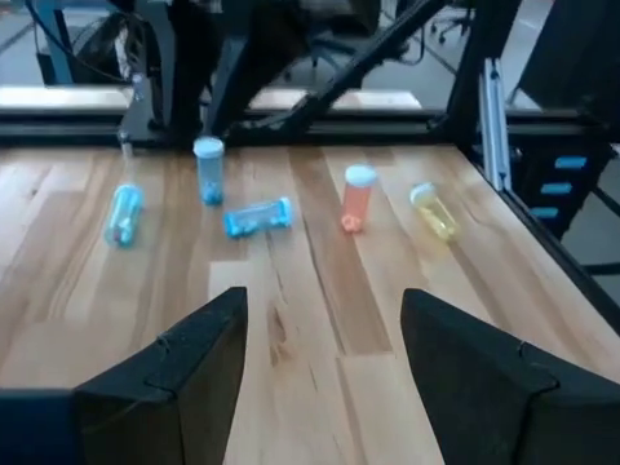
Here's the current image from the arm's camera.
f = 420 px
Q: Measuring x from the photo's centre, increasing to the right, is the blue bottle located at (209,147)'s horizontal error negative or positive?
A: negative
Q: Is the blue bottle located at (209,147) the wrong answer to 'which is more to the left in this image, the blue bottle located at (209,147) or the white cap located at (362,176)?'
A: no
